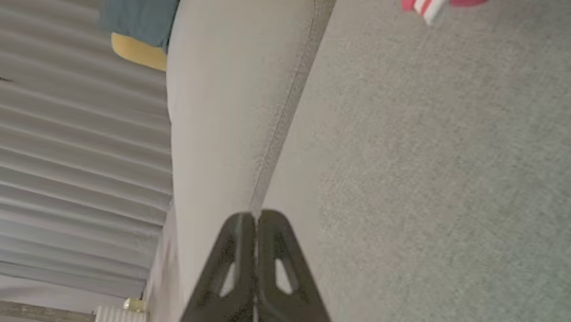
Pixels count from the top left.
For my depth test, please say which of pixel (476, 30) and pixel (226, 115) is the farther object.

pixel (226, 115)

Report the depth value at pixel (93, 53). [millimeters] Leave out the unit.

3571

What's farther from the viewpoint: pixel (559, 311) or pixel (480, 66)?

pixel (480, 66)

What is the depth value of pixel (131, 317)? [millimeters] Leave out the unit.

3516

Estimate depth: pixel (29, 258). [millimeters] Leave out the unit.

3952

